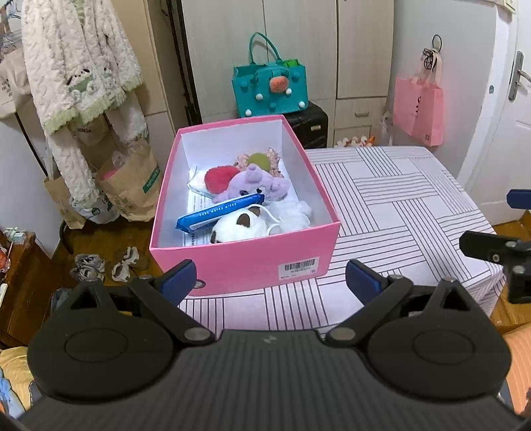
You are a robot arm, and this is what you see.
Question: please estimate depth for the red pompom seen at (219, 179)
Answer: The estimated depth of the red pompom seen at (219, 179) from the camera is 39.7 cm.

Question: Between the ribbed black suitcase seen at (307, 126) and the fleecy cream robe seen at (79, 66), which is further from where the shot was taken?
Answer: Checking the fleecy cream robe seen at (79, 66) against the ribbed black suitcase seen at (307, 126), the farther from the camera turns out to be the ribbed black suitcase.

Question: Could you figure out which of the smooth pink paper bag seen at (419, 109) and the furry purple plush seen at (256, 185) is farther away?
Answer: Comparing the furry purple plush seen at (256, 185) and the smooth pink paper bag seen at (419, 109), the more distant object is the smooth pink paper bag.

